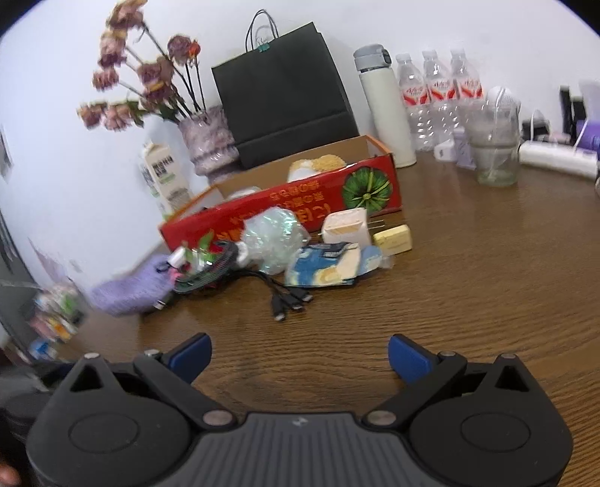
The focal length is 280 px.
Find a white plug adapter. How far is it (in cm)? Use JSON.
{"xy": [346, 226], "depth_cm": 25.0}
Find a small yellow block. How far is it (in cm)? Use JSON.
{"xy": [393, 239], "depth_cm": 23.2}
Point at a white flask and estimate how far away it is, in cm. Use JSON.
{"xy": [386, 108], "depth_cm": 40.5}
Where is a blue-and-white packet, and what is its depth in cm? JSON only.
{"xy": [322, 265], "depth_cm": 24.2}
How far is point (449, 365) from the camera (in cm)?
7.8
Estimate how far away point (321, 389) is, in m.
0.15
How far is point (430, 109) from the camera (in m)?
0.46
